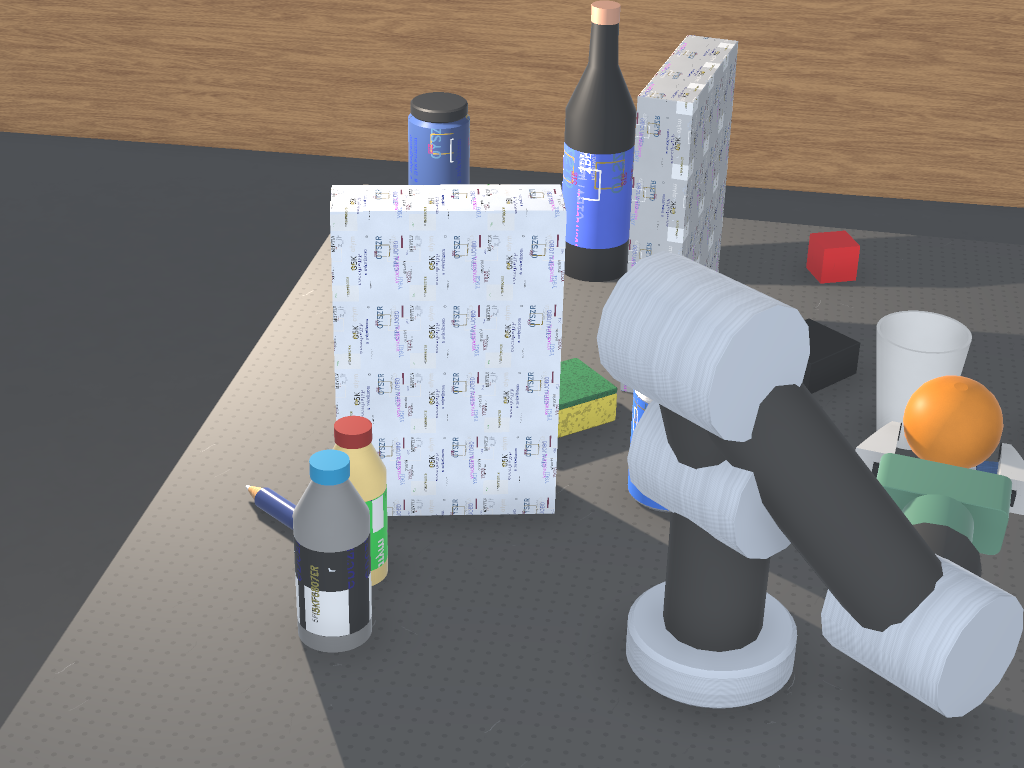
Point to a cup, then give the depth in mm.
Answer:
[914,365], 1598 mm

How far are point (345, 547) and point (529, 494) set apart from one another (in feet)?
0.83

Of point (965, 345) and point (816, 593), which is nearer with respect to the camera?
point (816, 593)

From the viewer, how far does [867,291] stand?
1.95 meters

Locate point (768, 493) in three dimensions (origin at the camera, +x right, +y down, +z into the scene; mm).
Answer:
(177, 76, 1223)

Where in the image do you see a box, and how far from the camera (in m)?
(452, 340), 1.455 m

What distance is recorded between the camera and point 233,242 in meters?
3.91

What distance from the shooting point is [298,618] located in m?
1.37

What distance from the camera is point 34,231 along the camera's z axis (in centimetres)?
393.6

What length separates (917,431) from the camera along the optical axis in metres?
1.47

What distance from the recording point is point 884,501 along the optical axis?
1.24 meters

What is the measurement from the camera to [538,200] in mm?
1421

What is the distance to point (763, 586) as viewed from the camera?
1.32 metres

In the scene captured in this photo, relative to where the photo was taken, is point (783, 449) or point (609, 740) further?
point (609, 740)

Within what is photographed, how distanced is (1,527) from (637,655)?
6.012 feet

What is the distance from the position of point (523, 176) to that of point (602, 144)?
2416 millimetres

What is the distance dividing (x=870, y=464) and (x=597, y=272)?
57.1 centimetres

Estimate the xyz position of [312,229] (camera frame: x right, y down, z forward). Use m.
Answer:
(-0.448, -0.347, 3.978)

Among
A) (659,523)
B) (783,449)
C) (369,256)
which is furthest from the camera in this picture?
(659,523)
